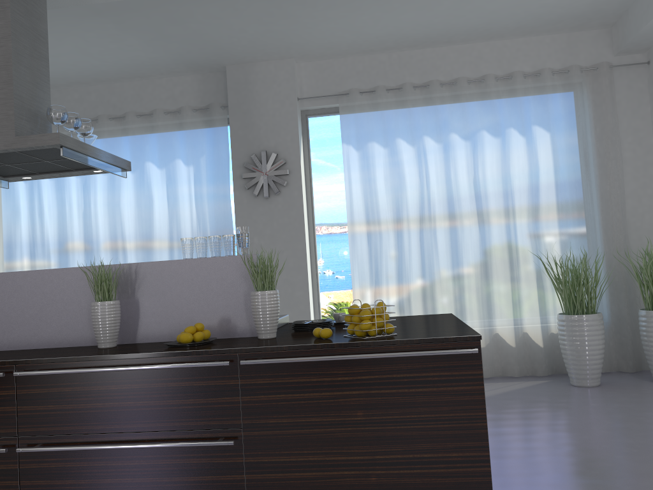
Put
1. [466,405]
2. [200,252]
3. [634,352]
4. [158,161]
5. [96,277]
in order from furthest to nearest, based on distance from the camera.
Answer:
1. [158,161]
2. [634,352]
3. [200,252]
4. [96,277]
5. [466,405]

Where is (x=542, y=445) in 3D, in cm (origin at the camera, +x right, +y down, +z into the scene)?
(136, 126, 357)

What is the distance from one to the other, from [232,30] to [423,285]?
3.12m

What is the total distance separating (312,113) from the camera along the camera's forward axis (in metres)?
6.27

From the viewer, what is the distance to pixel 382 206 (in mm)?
5969

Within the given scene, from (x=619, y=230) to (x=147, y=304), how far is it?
467 centimetres

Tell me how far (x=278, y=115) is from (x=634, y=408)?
167 inches

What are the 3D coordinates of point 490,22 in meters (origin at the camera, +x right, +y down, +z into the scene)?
(1.60, -2.16, 5.50)

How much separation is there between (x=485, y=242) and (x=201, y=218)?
3043 mm

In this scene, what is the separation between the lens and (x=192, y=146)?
20.4 feet

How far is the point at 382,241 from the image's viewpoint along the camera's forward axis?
5.97 metres

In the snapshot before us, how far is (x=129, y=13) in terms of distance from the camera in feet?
15.9

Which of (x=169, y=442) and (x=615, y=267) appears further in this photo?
(x=615, y=267)

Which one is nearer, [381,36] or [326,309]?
[381,36]

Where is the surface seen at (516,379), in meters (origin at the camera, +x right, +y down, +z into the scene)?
(1.89, 1.34, 5.60)

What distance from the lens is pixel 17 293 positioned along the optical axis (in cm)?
324

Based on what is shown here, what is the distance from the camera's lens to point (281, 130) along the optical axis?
6043 mm

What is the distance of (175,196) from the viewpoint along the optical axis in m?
6.25

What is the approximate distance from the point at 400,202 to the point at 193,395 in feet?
12.5

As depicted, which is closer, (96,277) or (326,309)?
(96,277)

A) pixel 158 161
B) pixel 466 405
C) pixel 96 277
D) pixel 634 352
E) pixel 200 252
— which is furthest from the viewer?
pixel 158 161

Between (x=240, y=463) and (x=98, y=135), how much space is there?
4.91 metres

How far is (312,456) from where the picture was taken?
99.4 inches
